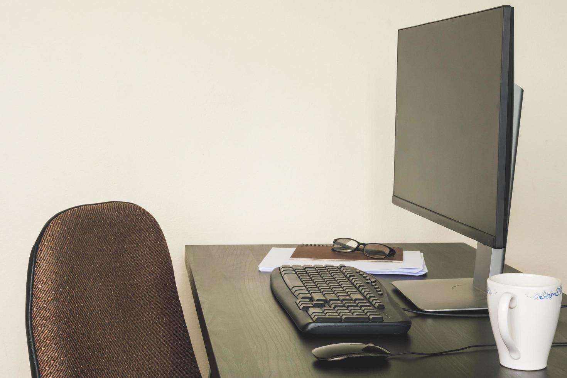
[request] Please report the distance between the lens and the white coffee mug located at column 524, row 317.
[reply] 1.00 m
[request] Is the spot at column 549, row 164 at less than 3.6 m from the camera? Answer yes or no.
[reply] Yes
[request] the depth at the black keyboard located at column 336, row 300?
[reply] 1.17 m
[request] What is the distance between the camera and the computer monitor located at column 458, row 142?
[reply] 1.23 m
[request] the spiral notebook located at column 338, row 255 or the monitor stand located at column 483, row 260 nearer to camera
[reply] The monitor stand
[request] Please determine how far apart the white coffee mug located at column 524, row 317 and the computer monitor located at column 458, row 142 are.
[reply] 0.32 m
